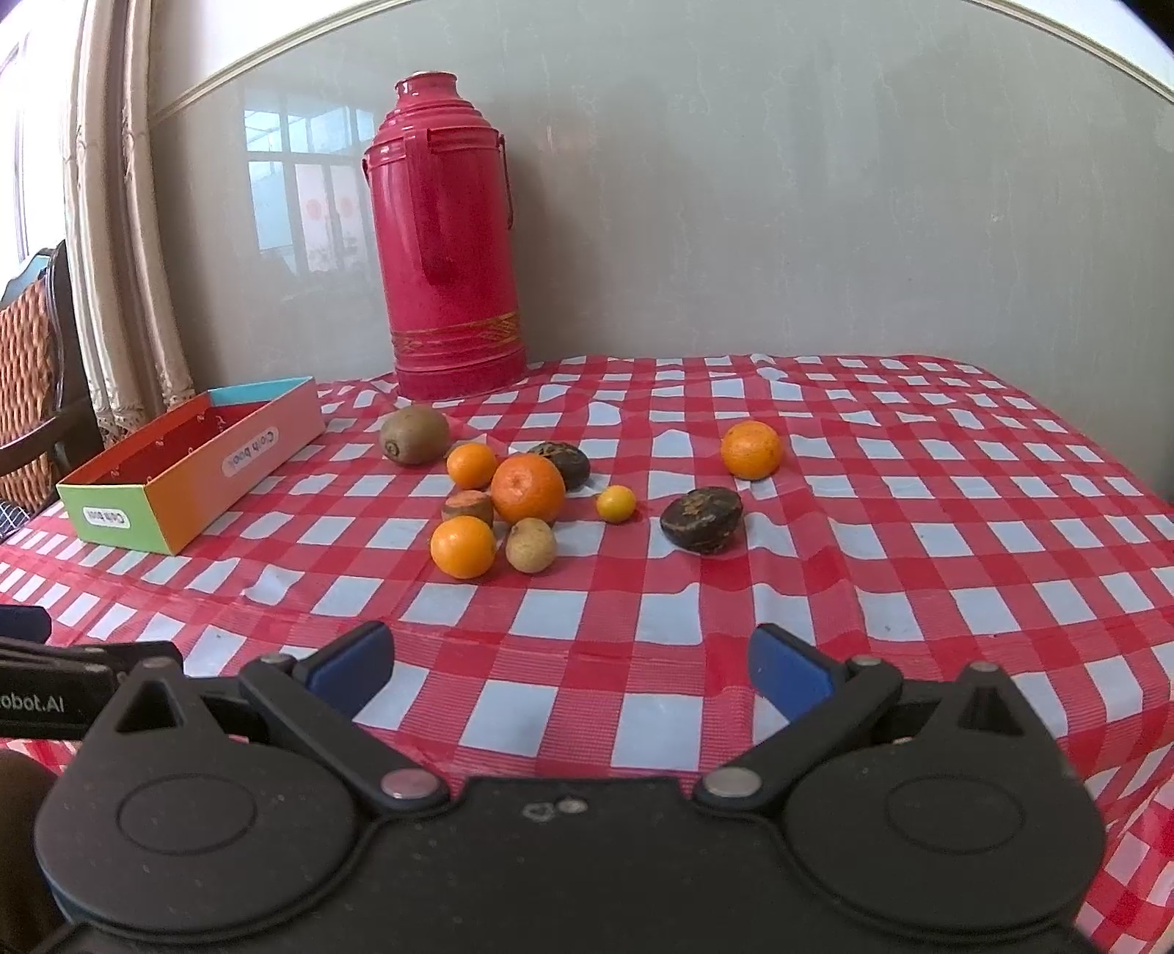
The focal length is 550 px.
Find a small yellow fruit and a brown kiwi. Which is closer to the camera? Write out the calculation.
Small yellow fruit: at (615, 504), depth ~ 30.3 cm
Brown kiwi: at (412, 434), depth ~ 39.3 cm
Compare the depths: 30.3 < 39.3
Closer to the camera: small yellow fruit
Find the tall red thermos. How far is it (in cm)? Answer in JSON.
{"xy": [449, 235], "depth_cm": 47.3}
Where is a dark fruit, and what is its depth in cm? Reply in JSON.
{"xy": [700, 522], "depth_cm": 26.2}
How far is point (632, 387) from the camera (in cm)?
52.8
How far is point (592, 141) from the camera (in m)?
0.538
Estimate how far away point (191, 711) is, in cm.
6.2
